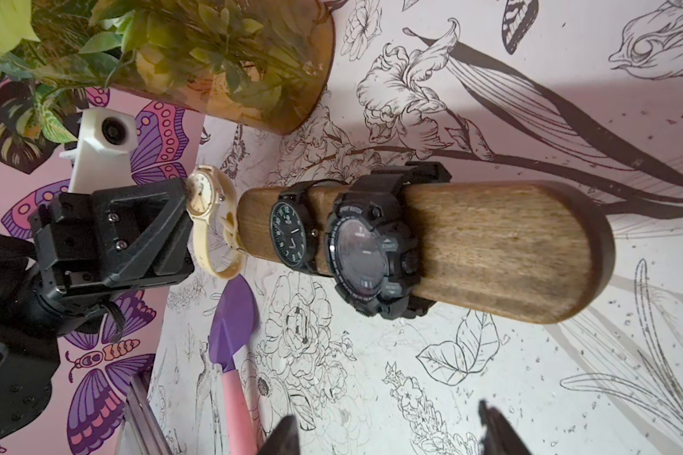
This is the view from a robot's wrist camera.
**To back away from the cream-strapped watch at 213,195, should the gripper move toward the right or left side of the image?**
right

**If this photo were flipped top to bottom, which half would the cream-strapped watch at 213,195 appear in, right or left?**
left

